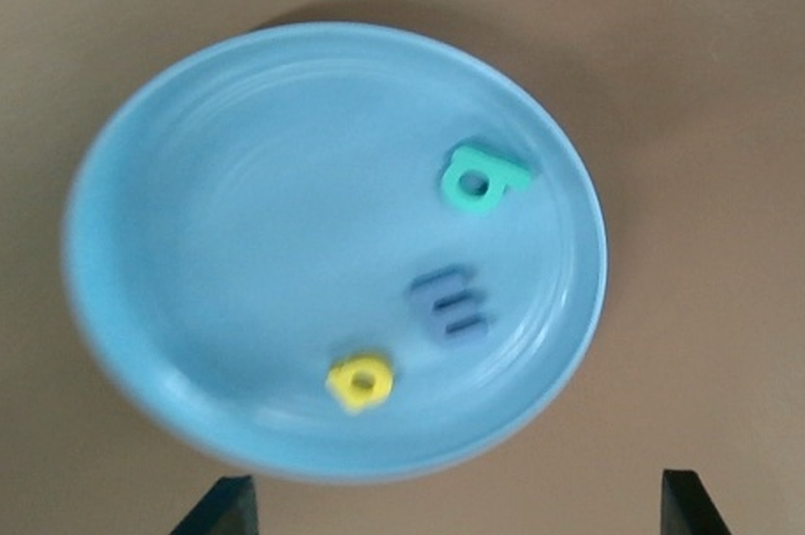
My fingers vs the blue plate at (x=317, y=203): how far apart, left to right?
6.2 centimeters left
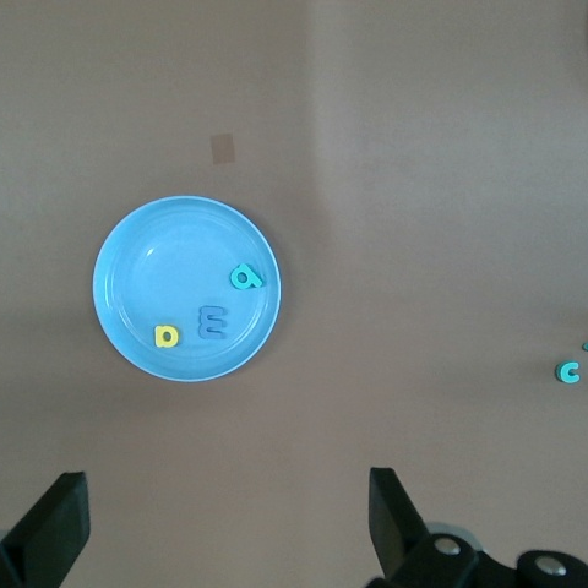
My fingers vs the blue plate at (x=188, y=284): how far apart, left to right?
7.0 centimeters left
